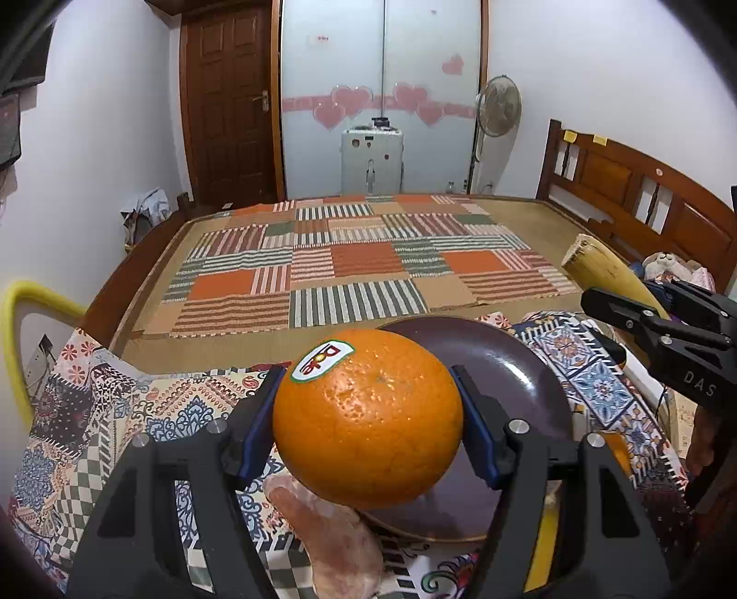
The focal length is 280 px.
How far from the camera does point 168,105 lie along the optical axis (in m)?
1.56

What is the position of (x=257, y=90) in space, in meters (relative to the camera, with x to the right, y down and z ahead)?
(-0.951, -1.752, 1.792)

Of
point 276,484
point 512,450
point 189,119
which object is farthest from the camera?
point 189,119

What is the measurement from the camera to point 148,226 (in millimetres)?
1267

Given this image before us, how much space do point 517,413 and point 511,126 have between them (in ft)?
6.23

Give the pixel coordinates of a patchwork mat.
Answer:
[359,272]

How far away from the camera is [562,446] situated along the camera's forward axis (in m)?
0.06

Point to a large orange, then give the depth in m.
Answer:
(369, 415), 0.073 m

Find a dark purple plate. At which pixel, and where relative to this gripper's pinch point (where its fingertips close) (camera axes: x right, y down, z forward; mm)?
[507,364], offset (122, 25, 94)

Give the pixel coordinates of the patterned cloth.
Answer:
(138, 415)

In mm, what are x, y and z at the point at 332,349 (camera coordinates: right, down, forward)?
(-12, 17, 92)

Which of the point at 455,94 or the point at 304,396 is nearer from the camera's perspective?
the point at 304,396

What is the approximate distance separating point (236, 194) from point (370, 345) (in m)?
2.72

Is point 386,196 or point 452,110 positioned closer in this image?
point 386,196

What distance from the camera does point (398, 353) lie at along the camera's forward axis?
0.298 ft

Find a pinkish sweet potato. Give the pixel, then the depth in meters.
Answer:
(323, 535), 0.117 meters

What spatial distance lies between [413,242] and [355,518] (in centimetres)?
79.1

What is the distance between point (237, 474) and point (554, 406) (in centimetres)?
22.2

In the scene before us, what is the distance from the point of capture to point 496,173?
181.5 centimetres

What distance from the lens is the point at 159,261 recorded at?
752 mm

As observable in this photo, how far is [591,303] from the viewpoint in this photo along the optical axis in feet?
0.43

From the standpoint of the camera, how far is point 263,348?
500 mm
